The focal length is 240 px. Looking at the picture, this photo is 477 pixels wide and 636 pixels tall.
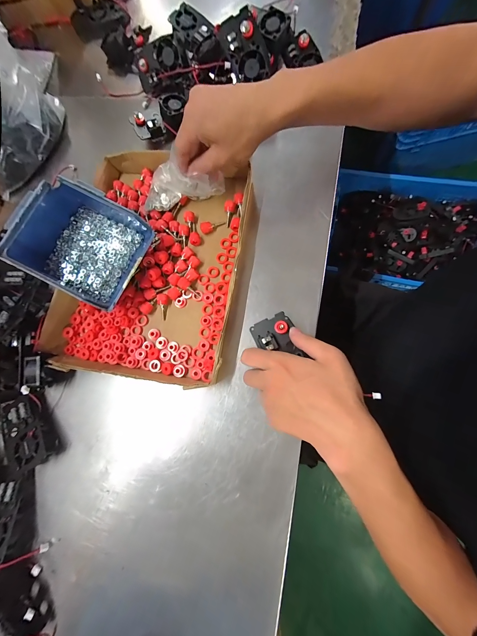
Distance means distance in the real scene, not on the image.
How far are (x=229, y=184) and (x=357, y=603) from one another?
5.203 ft

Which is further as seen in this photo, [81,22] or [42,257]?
[81,22]

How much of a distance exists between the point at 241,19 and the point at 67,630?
79.1 centimetres

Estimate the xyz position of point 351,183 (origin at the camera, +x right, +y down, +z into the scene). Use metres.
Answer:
(0.423, -0.505, 0.913)

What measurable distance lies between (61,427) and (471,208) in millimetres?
1280

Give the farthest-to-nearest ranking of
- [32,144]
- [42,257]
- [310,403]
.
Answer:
[32,144] > [42,257] > [310,403]

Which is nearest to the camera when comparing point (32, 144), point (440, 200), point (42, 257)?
point (42, 257)

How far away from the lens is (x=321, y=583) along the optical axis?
102.4cm

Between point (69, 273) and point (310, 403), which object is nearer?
point (310, 403)

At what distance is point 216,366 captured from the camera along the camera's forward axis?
28.3 cm

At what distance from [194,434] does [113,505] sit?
0.422 feet

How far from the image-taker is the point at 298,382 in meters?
0.23

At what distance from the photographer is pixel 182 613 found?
282 millimetres

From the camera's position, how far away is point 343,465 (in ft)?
0.67

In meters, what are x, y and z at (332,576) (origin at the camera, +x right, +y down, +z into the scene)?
(0.394, 1.086, 1.040)

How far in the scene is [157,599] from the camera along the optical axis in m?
0.28

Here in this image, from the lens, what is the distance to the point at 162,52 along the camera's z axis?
37.2 centimetres

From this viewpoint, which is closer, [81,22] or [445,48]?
[445,48]

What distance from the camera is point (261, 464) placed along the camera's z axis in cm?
30.0

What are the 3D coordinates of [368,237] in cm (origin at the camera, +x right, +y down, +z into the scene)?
(46.6, -29.1, 88.0)

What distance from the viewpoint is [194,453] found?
0.30 metres

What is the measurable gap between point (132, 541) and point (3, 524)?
0.15 m

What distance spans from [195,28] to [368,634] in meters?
1.91
